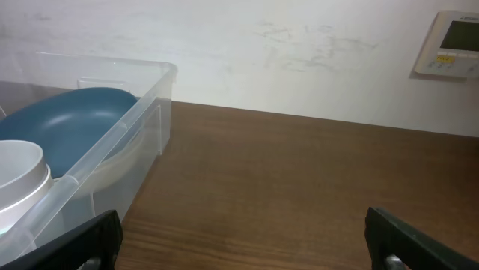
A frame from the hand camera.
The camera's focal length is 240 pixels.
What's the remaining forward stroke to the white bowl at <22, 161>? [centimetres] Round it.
9
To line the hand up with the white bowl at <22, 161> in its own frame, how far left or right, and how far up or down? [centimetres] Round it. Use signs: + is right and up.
(-17, -3)
